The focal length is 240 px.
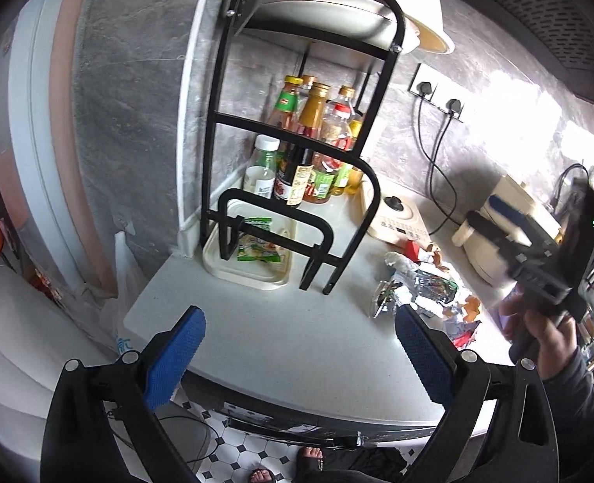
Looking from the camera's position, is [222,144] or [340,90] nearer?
[222,144]

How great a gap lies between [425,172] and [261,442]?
3.932 ft

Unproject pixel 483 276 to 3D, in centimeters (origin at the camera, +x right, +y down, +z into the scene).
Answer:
(47.5, 9.1, 47.3)

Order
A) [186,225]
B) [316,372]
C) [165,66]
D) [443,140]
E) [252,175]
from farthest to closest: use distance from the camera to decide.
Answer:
[443,140] > [252,175] > [186,225] > [316,372] > [165,66]

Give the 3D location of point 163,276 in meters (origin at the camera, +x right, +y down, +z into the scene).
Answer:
(-0.184, 0.048, 0.293)

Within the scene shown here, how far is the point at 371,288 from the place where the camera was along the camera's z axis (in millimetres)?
377

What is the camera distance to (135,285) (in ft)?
1.207

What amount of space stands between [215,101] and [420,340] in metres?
0.262

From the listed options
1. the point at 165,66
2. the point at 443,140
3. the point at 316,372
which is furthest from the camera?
the point at 443,140

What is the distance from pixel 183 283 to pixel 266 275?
0.116 m

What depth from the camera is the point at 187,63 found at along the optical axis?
0.161 m

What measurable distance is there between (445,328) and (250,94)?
499mm

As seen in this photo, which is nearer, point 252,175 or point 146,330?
point 146,330

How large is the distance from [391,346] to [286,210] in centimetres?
24.3

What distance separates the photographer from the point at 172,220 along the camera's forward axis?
28.7 centimetres

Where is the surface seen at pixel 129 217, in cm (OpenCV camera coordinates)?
(-26.0, -3.8, 30.7)

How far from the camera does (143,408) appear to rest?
0.146 ft

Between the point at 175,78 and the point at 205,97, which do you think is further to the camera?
the point at 205,97

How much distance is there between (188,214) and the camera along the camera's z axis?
0.302 meters

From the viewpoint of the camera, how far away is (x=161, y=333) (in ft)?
0.265

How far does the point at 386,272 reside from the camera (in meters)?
0.416

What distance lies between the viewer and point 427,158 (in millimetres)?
552

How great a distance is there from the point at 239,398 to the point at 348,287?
228 mm
